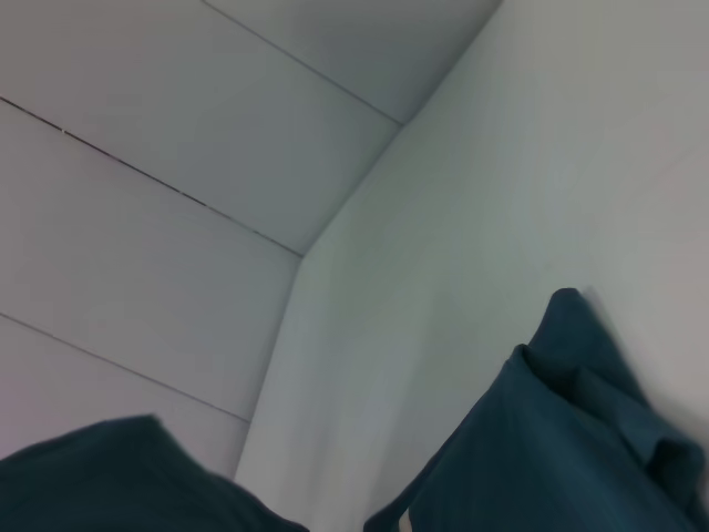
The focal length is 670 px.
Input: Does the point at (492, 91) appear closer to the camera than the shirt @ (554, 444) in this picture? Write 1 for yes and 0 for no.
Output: 0
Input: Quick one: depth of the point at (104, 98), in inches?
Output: 43.7 in
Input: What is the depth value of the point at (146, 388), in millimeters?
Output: 1050 mm
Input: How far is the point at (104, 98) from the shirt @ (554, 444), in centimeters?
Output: 99.2 cm
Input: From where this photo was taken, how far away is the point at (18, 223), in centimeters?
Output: 107.7 cm
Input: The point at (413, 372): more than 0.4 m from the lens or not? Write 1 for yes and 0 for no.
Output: 1
